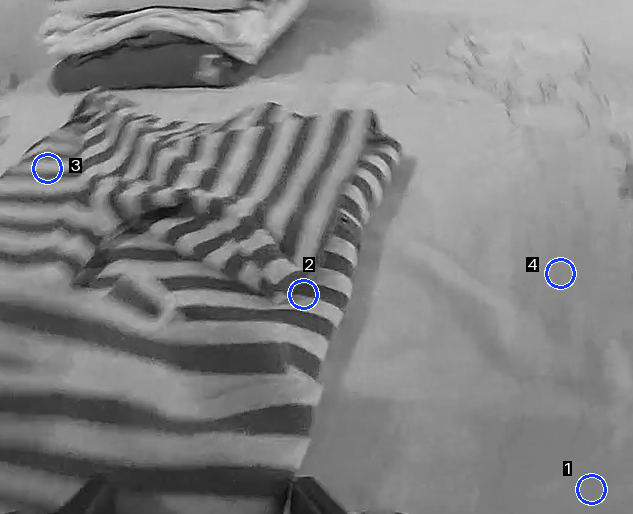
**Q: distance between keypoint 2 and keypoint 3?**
around 6.8 inches

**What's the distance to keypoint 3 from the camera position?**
around 12.0 inches

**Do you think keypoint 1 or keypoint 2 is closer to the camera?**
keypoint 1

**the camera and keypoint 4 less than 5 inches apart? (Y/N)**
N

